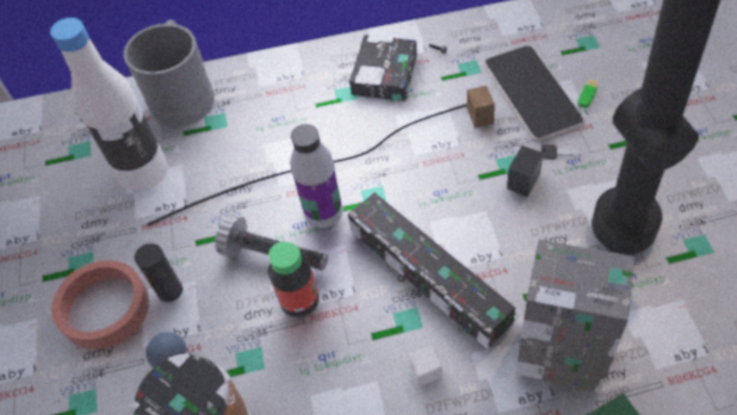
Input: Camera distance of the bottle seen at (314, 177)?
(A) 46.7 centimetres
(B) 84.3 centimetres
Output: (B)
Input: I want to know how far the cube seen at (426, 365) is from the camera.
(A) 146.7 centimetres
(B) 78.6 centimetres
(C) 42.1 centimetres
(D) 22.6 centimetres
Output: (B)
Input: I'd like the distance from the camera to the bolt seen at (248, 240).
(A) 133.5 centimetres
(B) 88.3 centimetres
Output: (B)
